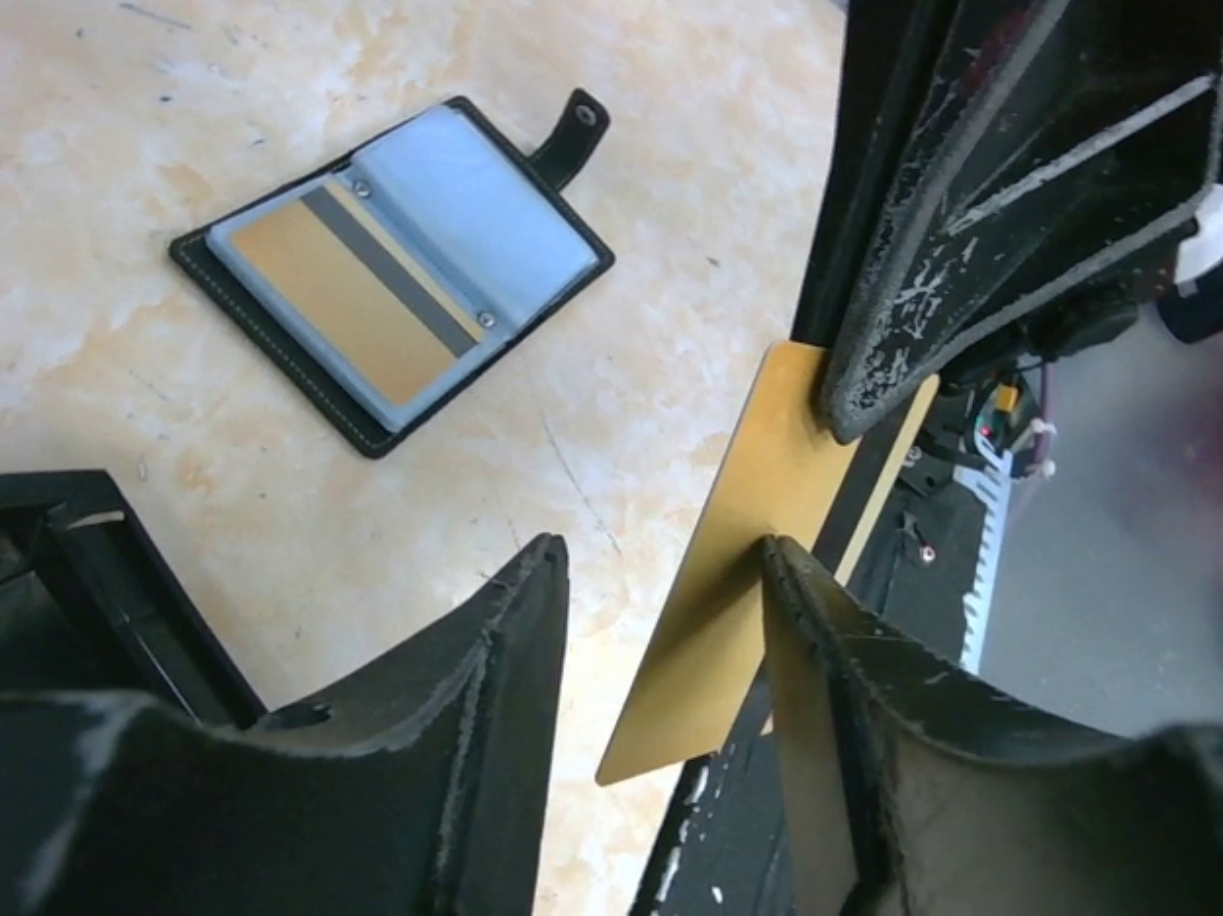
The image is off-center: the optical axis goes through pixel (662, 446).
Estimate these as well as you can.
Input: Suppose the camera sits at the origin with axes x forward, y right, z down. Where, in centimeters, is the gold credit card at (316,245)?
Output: [31.6, -13.0, -7.5]
